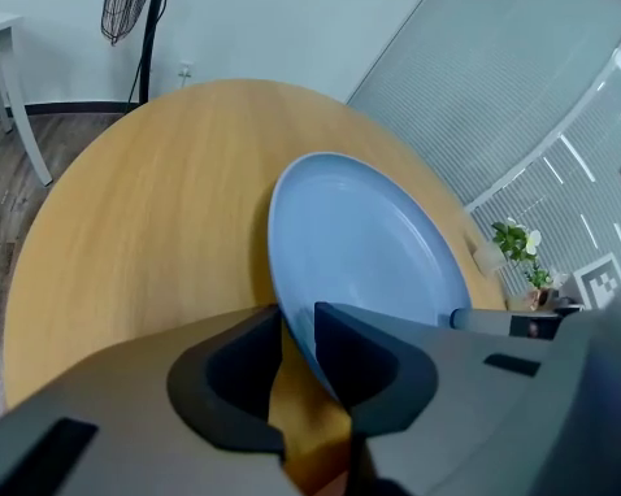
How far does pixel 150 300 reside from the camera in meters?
0.085

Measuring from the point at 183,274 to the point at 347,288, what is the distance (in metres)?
0.112

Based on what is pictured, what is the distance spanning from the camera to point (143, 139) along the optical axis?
0.369 feet

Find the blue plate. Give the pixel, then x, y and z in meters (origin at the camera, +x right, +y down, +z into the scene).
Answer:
(364, 247), at (0.048, 0.000, 0.174)

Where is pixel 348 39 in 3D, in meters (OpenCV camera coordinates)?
(0.273, -1.281, 0.799)

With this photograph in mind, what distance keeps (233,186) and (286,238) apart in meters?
0.064

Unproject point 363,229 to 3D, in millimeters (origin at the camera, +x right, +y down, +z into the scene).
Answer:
(50, -17, 183)

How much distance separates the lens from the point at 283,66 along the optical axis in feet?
2.981

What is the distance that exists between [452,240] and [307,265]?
1.247 ft

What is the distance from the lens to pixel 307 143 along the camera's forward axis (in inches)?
9.35

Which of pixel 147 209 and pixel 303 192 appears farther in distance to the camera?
pixel 303 192

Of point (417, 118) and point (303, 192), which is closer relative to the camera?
point (303, 192)

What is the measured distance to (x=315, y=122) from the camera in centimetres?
29.0

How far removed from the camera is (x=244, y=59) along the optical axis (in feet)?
2.641

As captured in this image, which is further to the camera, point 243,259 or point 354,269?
point 354,269

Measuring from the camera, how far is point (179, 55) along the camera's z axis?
65.6 cm

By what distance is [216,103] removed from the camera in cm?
18.1

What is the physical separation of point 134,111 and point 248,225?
0.165 metres
